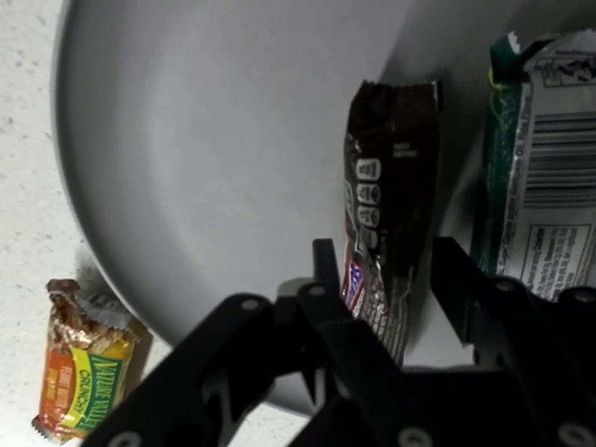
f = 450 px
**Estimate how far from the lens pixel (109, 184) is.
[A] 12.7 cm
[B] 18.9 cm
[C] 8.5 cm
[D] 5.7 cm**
[B]

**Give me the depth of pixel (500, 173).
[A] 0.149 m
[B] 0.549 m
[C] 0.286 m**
[A]

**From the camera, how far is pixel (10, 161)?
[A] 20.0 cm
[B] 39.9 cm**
[A]

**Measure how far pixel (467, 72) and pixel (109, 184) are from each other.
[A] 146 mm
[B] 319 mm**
[A]

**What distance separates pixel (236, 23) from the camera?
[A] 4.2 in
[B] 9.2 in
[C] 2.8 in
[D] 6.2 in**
[D]

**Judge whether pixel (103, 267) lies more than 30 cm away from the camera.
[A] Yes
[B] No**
[B]

